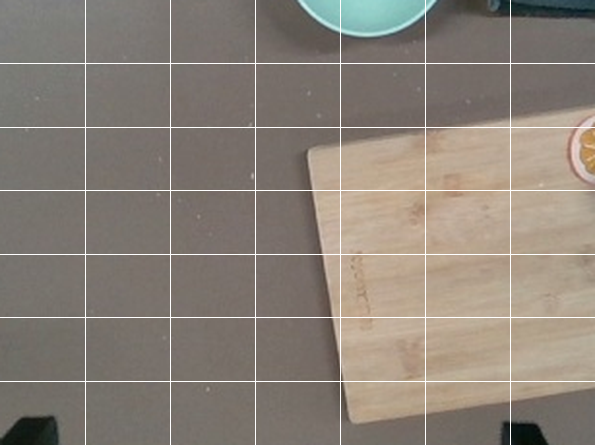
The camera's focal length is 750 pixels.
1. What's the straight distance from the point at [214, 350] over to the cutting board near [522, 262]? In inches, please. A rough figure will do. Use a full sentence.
Between the point at [214, 350] and the cutting board near [522, 262], the distance is 10 inches.
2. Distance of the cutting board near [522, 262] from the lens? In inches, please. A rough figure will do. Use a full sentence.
Seen from the camera, the cutting board near [522, 262] lies at a depth of 24 inches.
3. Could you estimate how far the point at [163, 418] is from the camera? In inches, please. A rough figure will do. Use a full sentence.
From the viewpoint of this photo, the point at [163, 418] is 26 inches away.
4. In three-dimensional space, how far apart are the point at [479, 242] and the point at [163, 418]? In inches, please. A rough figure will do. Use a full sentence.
The actual distance between the point at [479, 242] and the point at [163, 418] is close to 12 inches.
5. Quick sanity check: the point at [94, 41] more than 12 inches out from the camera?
Yes
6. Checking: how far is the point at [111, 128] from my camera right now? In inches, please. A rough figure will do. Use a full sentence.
The camera sees the point at [111, 128] at a depth of 24 inches.
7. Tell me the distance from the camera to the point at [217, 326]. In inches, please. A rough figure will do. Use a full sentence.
The estimated depth of the point at [217, 326] from the camera is 25 inches.
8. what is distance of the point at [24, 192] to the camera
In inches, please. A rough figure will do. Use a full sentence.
From the lens, the point at [24, 192] is about 24 inches away.
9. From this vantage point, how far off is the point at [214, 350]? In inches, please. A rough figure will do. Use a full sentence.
The range from the camera to the point at [214, 350] is 25 inches.
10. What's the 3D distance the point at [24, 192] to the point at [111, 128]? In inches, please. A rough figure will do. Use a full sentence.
Going straight from the point at [24, 192] to the point at [111, 128] covers 4 inches.
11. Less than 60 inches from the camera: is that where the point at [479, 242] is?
Yes
